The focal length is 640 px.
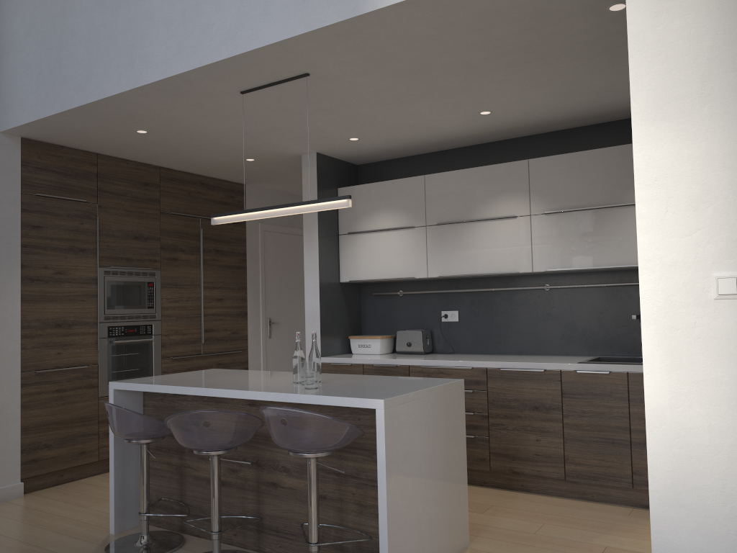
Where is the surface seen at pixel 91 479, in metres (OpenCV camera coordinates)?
(-2.08, 1.52, 4.78)

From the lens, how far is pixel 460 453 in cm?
324

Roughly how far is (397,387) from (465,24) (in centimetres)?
170

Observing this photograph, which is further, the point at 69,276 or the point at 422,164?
the point at 422,164

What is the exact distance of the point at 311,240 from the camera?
5155 mm

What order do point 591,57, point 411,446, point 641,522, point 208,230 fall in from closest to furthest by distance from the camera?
point 411,446, point 591,57, point 641,522, point 208,230

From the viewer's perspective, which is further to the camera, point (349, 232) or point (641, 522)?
point (349, 232)

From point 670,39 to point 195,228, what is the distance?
14.9 ft

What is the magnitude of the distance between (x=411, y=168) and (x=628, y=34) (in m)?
3.24

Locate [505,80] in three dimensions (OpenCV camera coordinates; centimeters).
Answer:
(78, -111, 362)

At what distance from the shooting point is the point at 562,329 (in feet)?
15.2

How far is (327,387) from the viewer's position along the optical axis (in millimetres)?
3133

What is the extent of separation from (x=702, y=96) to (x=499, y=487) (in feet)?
9.85

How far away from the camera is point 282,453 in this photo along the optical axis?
3.19 m

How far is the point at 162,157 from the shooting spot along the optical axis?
205 inches

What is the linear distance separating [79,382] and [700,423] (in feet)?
14.0

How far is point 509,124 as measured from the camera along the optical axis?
4.50 metres

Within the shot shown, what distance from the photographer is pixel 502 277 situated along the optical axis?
4902 millimetres

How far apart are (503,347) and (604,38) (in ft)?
8.10

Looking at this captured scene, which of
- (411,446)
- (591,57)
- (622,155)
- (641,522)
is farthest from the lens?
(622,155)

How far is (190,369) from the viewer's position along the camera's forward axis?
18.6ft

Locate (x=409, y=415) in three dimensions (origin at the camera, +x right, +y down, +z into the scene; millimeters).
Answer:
(179, 615, 2817)

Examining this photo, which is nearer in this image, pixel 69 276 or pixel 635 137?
pixel 635 137
